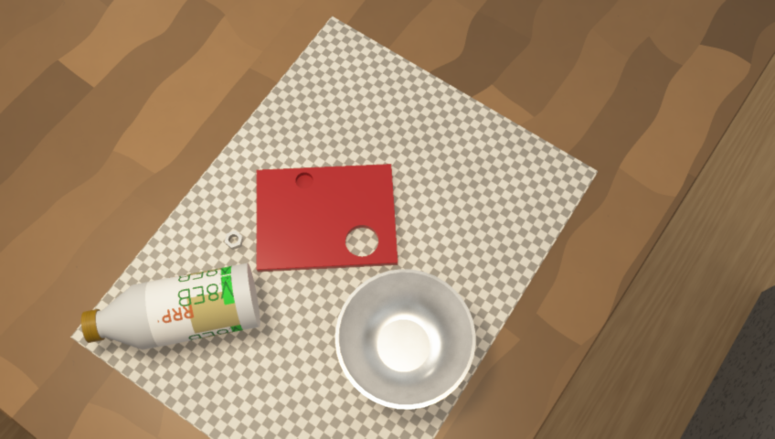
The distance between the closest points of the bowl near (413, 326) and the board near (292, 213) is 0.03 m.
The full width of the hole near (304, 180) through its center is 0.02 m.
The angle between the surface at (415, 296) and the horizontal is 47 degrees.
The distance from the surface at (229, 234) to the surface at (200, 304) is 0.10 m.
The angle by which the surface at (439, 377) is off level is 47 degrees.
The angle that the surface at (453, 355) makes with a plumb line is 40 degrees.
